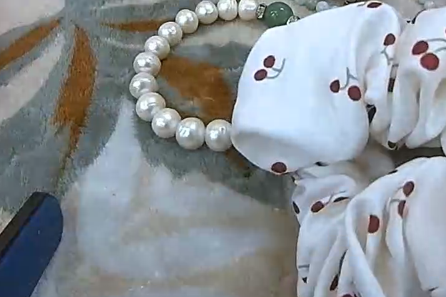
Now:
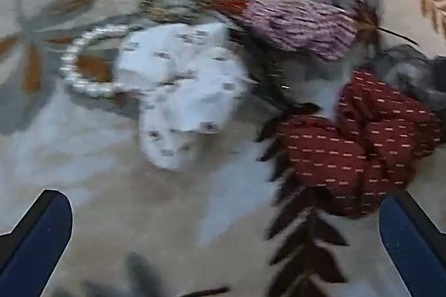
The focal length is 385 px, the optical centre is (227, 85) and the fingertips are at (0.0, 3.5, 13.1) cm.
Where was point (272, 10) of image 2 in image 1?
out of view
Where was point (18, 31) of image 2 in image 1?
[61, 10]
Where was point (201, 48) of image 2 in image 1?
out of view
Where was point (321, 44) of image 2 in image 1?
out of view
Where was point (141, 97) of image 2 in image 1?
[298, 176]
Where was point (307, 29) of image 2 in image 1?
out of view
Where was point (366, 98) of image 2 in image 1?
out of view
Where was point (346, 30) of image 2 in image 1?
out of view
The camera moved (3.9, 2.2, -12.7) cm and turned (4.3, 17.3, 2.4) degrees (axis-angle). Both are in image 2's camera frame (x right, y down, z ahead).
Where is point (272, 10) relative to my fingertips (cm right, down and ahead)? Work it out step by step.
Match in image 1: out of view, so can't triangulate
Depth by eye: about 25.3 cm
Right of the camera = (x - centre x) * depth / focal length = (272 - 227) * 25.3 / 385 = 3.0 cm
Down from the camera = (y - centre y) * depth / focal length = (10 - 85) * 25.3 / 385 = -4.9 cm
From the fingertips = (right, down, depth) - fingertips = (3.0, -4.9, 25.3) - (0.0, 3.5, 13.1) = (3.0, -8.4, 12.2) cm
Would the fingertips close on that exact spot? no
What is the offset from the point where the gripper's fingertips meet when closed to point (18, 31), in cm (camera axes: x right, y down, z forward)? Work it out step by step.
Match in image 1: (61, 10)
Lens distortion: too large to triangulate
Depth by eye: about 25.7 cm
Right of the camera: about -15.7 cm
Down from the camera: about -4.0 cm
From the fingertips = (right, down, depth) - fingertips = (-15.7, -4.0, 25.7) - (0.0, 3.5, 13.1) = (-15.7, -7.5, 12.6) cm
Would the fingertips close on that exact spot? no
